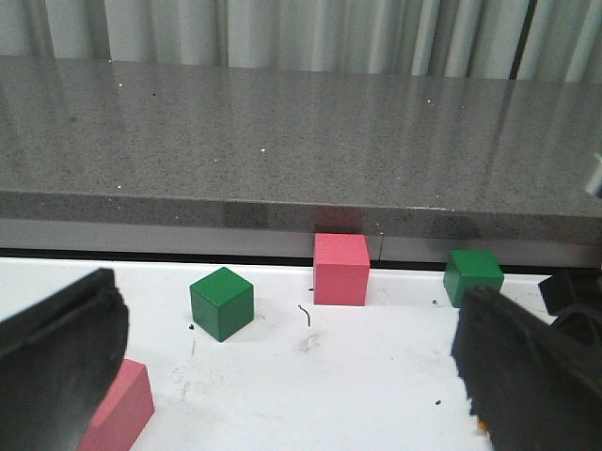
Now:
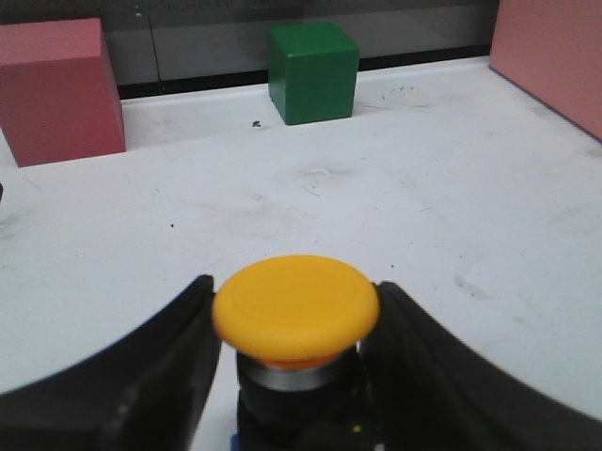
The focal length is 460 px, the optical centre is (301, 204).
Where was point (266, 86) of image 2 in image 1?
[441, 276]
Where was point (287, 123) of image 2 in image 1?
[453, 306]
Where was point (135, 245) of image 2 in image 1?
[374, 365]
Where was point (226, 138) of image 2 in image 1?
[417, 308]
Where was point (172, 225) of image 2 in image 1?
[391, 358]
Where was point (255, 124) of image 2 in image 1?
[434, 302]
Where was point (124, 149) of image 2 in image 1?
[363, 305]
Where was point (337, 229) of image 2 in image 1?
hidden
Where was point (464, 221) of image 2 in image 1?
hidden
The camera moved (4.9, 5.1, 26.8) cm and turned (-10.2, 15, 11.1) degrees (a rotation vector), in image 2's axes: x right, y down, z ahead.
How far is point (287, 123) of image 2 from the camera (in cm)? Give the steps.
Same point in image 1: (453, 306)
Lens distortion: small
With the camera's turn undone = (453, 306) rotated by (10.2, -15, -11.1) degrees = (334, 202)
Parallax in y = 202 - 123 = 79 px
Pixels from centre = 202 - 204 = -2 px
Depth = (focal length * move down - pixels from centre * move ahead) / parallax = (460 * 5.1 - (-2) * 26.8) / 79 = (2346 - (-53.6)) / 79 = 2399.6 / 79 = 30.4 cm
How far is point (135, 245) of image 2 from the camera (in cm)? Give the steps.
Same point in image 1: (374, 365)
Lens distortion: small
With the camera's turn undone = (374, 365) rotated by (10.2, -15, -11.1) degrees = (273, 272)
Parallax in x = 273 - 135 = 138 px
Pixels from centre = 273 - 301 = -28 px
Depth = (focal length * move right - pixels from centre * move ahead) / parallax = (460 * 4.9 - (-28) * 26.8) / 138 = (2254 - (-750.4)) / 138 = 3004.4 / 138 = 21.8 cm
